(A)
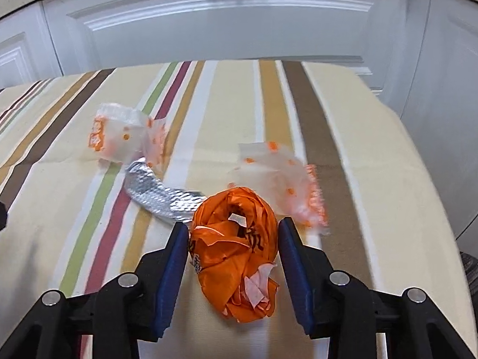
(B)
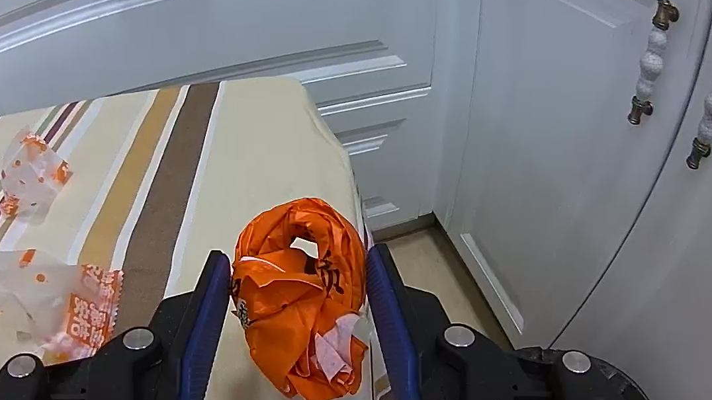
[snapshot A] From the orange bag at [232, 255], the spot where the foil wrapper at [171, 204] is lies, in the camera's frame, 3.8 cm to the left, 1.2 cm up and 5.9 cm forward.
